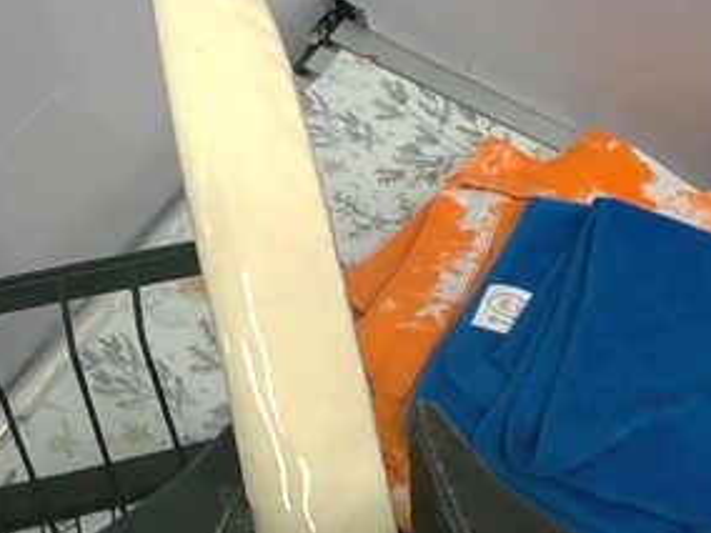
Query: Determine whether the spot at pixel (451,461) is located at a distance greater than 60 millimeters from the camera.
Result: yes
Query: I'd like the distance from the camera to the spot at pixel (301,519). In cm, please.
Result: around 10.1 centimeters
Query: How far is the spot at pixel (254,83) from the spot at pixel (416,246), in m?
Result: around 0.420 meters
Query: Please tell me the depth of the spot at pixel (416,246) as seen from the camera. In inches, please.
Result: around 20.9 inches
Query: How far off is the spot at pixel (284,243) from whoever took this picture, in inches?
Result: around 4.2 inches
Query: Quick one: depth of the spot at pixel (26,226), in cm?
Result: around 53.1 centimeters
